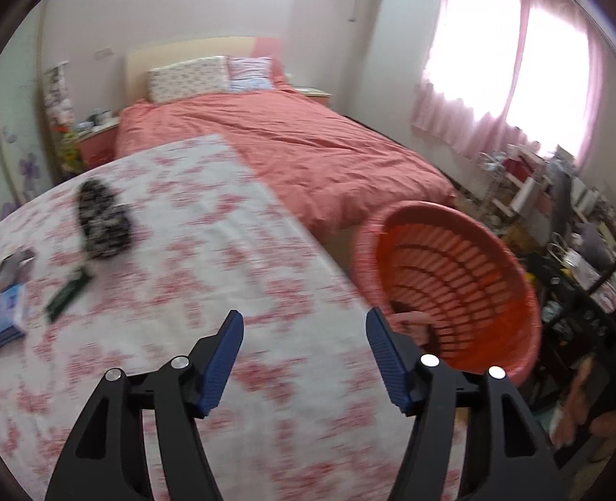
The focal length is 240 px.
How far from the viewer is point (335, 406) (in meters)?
0.134

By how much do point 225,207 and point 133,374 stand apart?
189 mm

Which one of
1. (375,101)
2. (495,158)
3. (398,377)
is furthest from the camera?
(375,101)

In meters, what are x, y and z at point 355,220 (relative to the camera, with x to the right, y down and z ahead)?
(0.152, -0.098, 0.778)

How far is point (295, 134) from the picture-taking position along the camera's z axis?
44.64 inches

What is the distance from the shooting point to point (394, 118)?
8.001 ft

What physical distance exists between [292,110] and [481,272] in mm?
1544

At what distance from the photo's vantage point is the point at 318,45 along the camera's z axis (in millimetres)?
2040

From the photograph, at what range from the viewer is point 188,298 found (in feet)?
0.563

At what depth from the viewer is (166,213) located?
233mm

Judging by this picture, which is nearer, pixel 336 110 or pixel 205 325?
pixel 205 325

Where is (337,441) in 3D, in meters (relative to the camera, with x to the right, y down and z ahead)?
(0.019, 0.118, 0.117)

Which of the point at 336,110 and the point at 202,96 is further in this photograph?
the point at 336,110

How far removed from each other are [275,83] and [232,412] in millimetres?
2519

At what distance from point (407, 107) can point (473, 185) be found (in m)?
1.119

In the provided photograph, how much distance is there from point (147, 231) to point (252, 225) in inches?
4.41

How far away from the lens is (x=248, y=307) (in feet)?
0.577

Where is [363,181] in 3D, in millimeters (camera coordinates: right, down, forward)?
(197, -244, 832)

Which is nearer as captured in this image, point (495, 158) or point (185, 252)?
point (185, 252)

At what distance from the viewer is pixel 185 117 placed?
4.089 feet

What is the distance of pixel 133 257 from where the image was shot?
7.35 inches

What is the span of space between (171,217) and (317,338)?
191mm

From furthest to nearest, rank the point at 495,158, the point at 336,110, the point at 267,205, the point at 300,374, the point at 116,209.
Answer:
1. the point at 336,110
2. the point at 495,158
3. the point at 267,205
4. the point at 116,209
5. the point at 300,374
